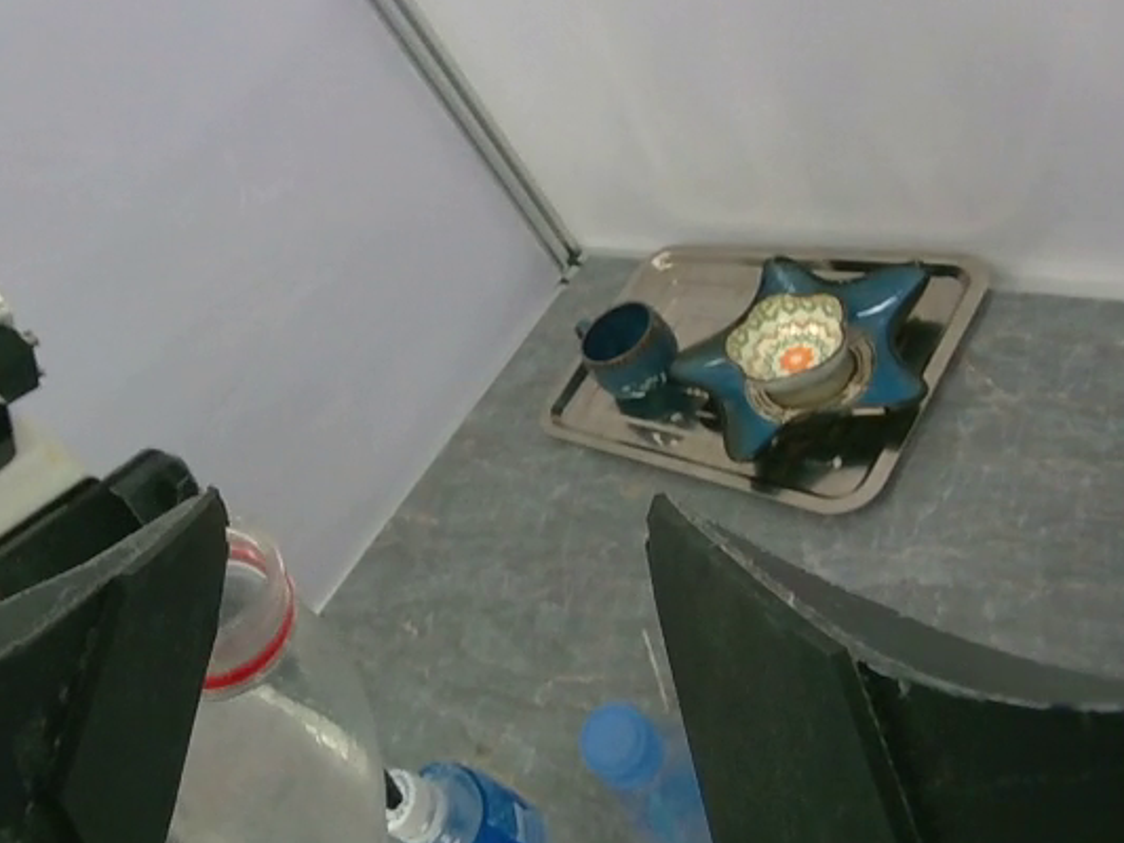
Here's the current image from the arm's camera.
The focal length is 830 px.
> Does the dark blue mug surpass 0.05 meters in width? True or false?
true
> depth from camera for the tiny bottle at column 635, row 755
0.347 meters
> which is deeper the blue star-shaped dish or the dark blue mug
the dark blue mug
